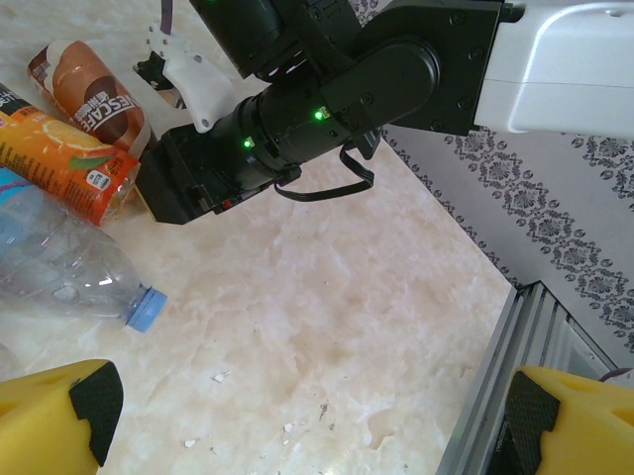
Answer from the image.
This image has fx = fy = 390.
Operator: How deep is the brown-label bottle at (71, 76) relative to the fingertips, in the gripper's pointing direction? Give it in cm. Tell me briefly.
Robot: About 27.1 cm.
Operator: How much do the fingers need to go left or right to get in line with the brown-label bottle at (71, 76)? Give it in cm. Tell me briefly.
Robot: 19.8 cm left, approximately.
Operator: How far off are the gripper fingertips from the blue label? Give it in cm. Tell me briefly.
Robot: Roughly 25.1 cm.
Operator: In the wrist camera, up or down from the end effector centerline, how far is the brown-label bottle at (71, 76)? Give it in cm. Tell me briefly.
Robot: Shift 5.4 cm up to line up.
